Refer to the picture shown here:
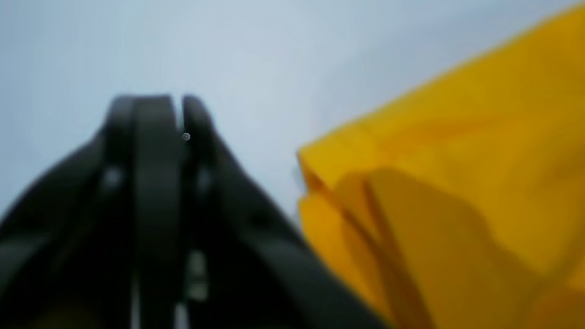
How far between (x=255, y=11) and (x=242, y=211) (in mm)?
151

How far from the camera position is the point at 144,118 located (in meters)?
0.107

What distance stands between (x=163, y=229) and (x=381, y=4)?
0.482 feet

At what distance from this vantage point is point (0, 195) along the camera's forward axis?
25.2cm

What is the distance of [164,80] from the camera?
234 mm

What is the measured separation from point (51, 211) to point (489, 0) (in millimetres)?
168

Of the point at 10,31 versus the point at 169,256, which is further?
the point at 10,31

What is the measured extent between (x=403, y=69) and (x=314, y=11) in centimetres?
3.8

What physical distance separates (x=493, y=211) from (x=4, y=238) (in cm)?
15.3

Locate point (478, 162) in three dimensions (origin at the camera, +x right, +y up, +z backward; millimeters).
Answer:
(54, 1, -197)

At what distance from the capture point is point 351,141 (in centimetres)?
20.2

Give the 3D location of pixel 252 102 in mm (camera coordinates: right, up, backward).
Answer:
(-16, 24, -224)

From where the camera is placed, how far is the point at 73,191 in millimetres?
88

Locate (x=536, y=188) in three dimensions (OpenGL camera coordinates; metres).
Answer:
(0.069, -0.007, -0.192)

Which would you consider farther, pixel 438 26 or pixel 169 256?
pixel 438 26

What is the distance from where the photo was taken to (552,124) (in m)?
0.194

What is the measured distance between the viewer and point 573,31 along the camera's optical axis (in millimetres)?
196

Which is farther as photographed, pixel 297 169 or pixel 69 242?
pixel 297 169

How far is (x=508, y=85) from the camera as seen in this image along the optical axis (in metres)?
0.199

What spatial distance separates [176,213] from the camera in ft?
0.309

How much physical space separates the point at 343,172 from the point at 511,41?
64 millimetres
